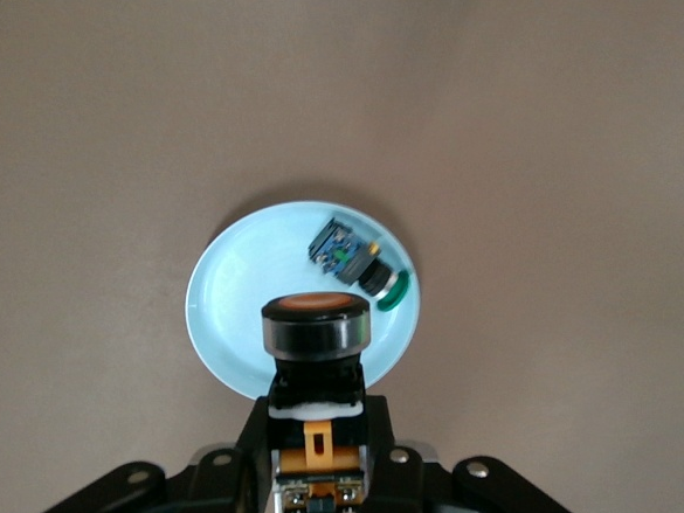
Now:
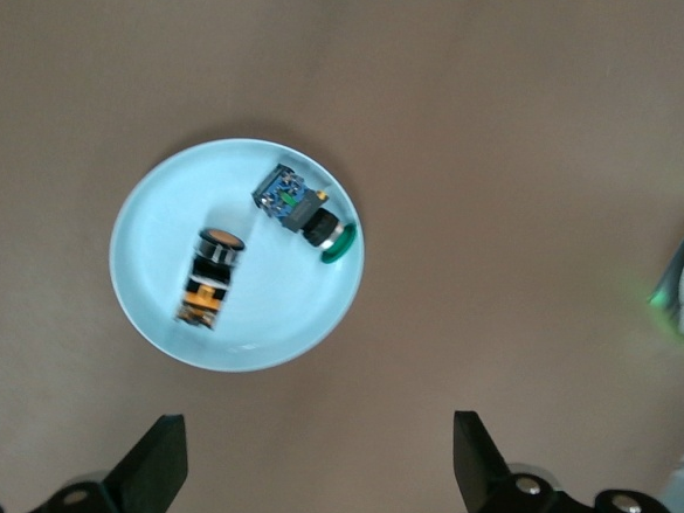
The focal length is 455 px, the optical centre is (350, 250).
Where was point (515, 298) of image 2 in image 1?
[585, 334]
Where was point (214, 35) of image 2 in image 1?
[266, 107]
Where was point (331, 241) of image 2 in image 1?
[385, 291]
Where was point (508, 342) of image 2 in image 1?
[578, 378]
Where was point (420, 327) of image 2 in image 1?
[481, 364]
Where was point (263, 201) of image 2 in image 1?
[318, 259]
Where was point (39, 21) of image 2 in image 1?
[117, 114]
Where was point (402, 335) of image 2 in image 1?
[463, 372]
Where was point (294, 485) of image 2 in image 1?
hidden
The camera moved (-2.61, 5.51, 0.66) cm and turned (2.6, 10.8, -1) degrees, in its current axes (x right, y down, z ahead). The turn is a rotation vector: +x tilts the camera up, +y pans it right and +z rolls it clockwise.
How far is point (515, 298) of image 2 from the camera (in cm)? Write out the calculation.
Match in image 1: (585, 334)
Lens distortion: small
Corrected for the turn = (585, 334) rotated by (-2.6, -10.8, 1) degrees = (485, 352)
Parallax in y = 352 - 298 = 54 px
Pixels from centre = 352 - 250 = 102 px
Depth = (focal length * move down - pixels from centre * move ahead) / parallax = (455 * 5.51 - 102 * 0.66) / 54 = (2507.05 - 67.32) / 54 = 2439.73 / 54 = 45.2 cm
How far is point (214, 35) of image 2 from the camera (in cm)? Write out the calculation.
Match in image 1: (266, 107)
Lens distortion: small
Corrected for the turn = (266, 107) rotated by (-2.6, -10.8, 1) degrees = (177, 120)
Parallax in y = 120 - 35 = 85 px
Pixels from centre = 120 - 250 = -130 px
Depth = (focal length * move down - pixels from centre * move ahead) / parallax = (455 * 5.51 - (-130) * 0.66) / 85 = (2507.05 - (-85.8)) / 85 = 2592.85 / 85 = 30.5 cm
